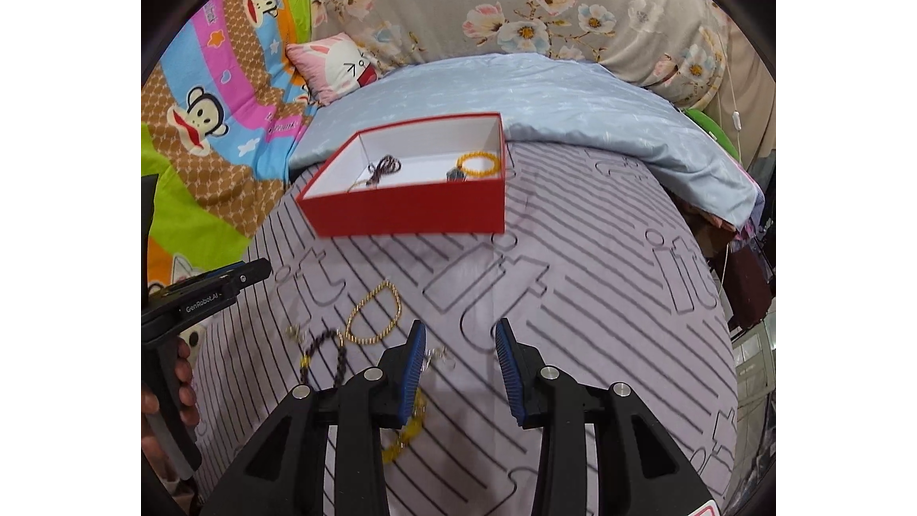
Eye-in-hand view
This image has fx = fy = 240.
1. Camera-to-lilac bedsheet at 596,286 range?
19.2 cm
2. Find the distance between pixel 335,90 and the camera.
66.4 cm
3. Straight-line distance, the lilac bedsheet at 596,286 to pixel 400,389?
18.5 cm
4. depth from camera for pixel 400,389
7.4 cm
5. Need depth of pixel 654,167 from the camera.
32.0 cm
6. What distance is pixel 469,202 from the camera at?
21.1 cm
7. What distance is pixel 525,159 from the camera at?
31.9 cm
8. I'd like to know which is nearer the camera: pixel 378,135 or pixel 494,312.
pixel 494,312
